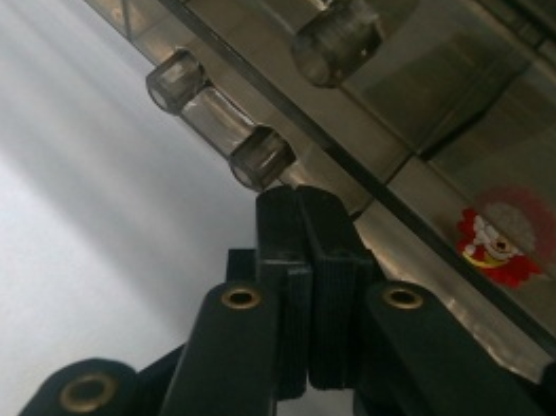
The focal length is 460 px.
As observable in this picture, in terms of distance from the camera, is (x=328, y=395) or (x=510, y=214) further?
(x=328, y=395)

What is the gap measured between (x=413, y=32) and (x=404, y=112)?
1.6cm

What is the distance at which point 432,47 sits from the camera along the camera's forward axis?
0.217 ft

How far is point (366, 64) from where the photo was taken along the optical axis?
7.6cm

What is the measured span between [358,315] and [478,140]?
1.29 inches

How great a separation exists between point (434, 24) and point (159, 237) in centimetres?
7.4

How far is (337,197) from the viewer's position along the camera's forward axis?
0.287 feet

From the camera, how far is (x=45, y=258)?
0.332ft

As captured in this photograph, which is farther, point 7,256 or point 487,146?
point 7,256

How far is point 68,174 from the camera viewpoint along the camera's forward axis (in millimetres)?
107

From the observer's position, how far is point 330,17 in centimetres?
6.8

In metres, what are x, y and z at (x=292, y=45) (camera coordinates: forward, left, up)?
(0.070, -0.002, 0.025)

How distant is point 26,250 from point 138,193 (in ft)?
0.09

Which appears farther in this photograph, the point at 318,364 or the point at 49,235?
the point at 49,235

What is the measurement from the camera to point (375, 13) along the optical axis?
0.07 meters

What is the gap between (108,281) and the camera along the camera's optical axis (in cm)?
10.3

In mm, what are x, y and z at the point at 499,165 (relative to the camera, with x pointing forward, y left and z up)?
(74, -34, 7)

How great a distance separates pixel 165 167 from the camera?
113 millimetres

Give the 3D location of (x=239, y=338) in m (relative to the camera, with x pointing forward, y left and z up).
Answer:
(0.057, 0.005, -0.016)

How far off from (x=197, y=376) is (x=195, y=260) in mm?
59

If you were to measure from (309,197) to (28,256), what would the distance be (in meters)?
0.07
